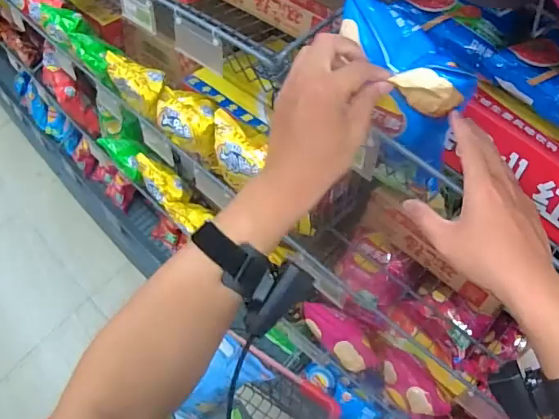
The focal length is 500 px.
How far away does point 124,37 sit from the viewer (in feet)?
3.83

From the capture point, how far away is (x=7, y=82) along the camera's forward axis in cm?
195.7

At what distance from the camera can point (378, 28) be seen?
417mm

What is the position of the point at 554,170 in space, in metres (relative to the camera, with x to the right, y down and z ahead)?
(0.293, -0.048, 0.482)

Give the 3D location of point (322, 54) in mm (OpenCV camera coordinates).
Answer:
(30, -122, 381)

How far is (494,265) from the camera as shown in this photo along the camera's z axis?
1.146 feet

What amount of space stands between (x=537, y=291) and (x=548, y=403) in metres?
0.09

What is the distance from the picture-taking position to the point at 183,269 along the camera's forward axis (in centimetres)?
36.0

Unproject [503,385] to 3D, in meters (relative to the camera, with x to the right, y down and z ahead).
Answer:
(0.178, 0.141, 0.357)

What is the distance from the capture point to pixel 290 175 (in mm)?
382

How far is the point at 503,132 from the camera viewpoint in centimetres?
50.4

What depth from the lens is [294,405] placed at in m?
1.23

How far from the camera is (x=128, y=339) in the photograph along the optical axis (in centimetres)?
32.2
